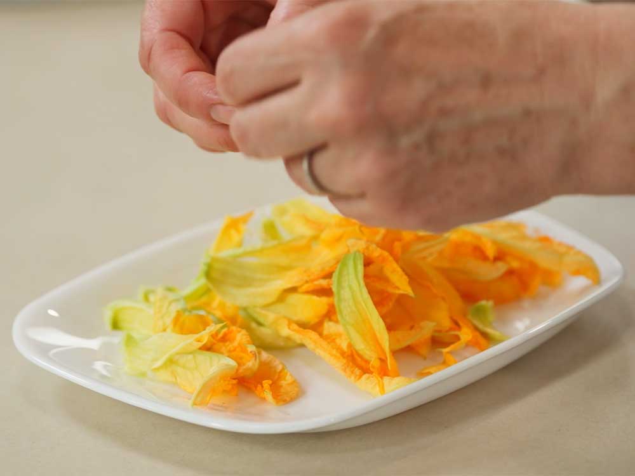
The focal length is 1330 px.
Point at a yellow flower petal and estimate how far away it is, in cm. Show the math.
Location: (360, 312)
Endpoints: (341, 260), (391, 374)
Span in pixels = √((391 - 341)² + (374 - 260)²) = 124 px
Actual span ≈ 5.1 cm
Distance = focal length × actual span / span in pixels = 1330 × 5.1 / 124 = 54.7 cm
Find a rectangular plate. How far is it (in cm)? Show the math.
Location: (324, 390)
Endpoints: (17, 346), (617, 284)
Span in pixels = √((617 - 17)² + (346 - 284)²) = 603 px
Actual span ≈ 25.6 cm
Distance = focal length × actual span / span in pixels = 1330 × 25.6 / 603 = 56.5 cm
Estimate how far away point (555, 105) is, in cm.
42.8
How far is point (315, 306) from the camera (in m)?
0.572
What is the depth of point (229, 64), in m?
0.435
